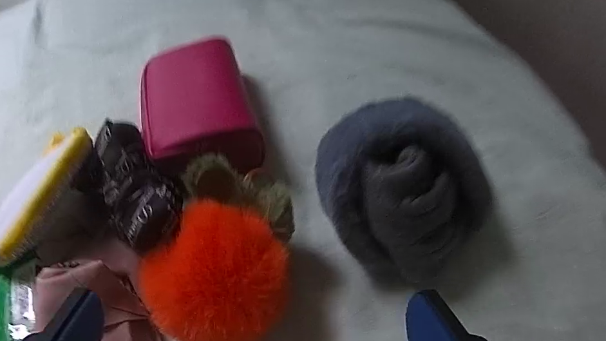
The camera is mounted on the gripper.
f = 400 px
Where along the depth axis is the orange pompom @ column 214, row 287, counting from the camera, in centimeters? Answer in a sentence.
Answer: From where the picture was taken, the orange pompom @ column 214, row 287 is about 15.6 cm away.
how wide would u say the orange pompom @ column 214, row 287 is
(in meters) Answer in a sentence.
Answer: In reality, the orange pompom @ column 214, row 287 is 0.057 m wide.
